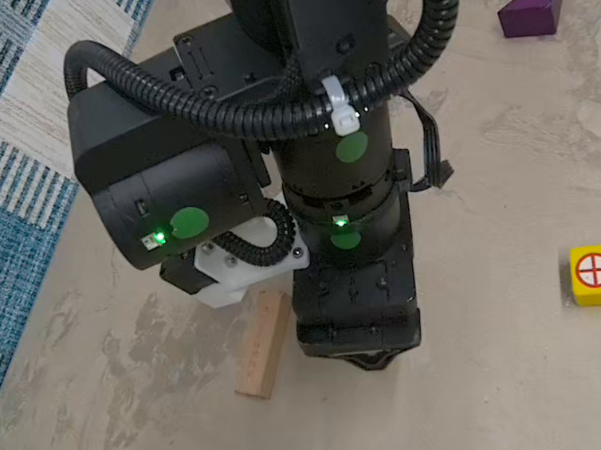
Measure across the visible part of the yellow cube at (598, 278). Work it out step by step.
Physical size ~ 3.3 cm
Opposite edges: (596, 245), (600, 304)
Size in the image = sqrt((600 - 596)**2 + (304 - 245)**2) = 59 px
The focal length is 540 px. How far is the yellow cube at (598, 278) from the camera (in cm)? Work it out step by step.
Depth = focal length * physical size / size in the image = 540 * 3.3 / 59 = 30.2 cm
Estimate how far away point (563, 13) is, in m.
0.435
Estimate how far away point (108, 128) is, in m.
0.190
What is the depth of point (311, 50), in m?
0.170
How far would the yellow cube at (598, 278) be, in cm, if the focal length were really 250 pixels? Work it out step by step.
Depth = focal length * physical size / size in the image = 250 * 3.3 / 59 = 14.0 cm
